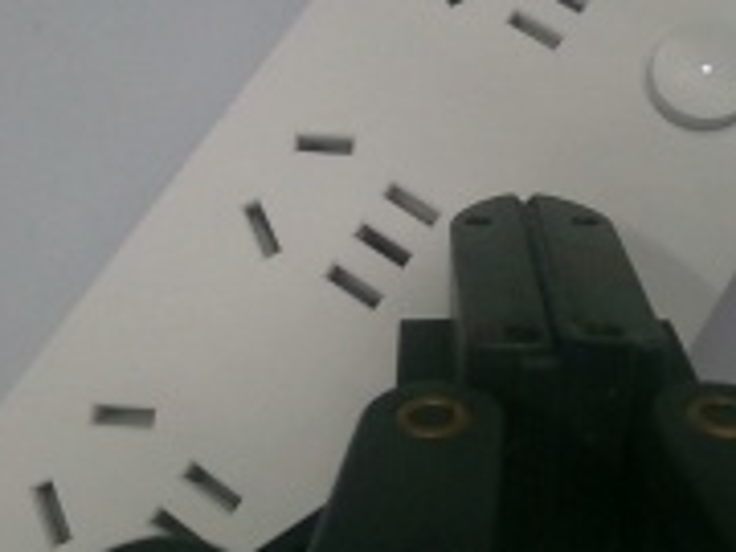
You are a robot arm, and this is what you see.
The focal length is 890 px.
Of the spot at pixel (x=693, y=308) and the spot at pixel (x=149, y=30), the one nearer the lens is the spot at pixel (x=693, y=308).
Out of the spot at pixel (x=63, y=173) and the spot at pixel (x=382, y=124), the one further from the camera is the spot at pixel (x=63, y=173).
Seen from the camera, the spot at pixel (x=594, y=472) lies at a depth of 0.076 m.
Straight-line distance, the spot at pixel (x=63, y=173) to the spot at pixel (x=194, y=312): 0.053 m.
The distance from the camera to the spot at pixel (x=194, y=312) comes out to 0.108 m.
